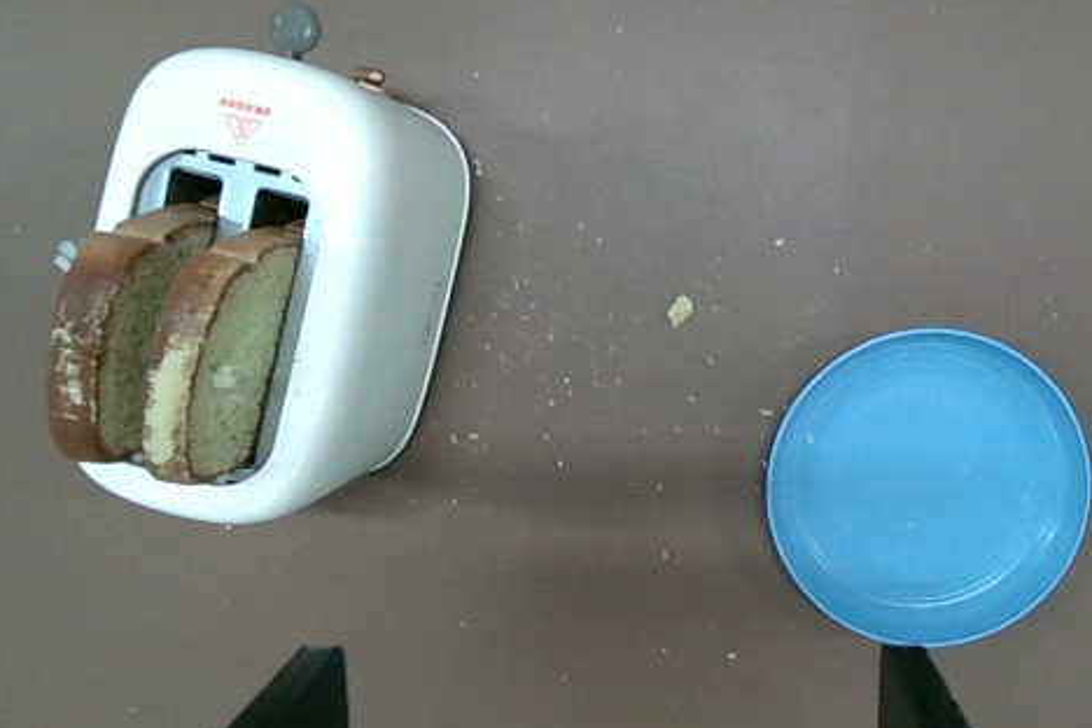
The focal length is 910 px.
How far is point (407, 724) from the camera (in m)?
0.592
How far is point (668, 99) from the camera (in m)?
0.562
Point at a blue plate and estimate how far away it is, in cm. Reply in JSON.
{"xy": [932, 458], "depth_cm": 56.6}
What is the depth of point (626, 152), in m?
0.565
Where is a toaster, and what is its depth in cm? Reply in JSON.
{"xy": [288, 138], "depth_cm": 40.9}
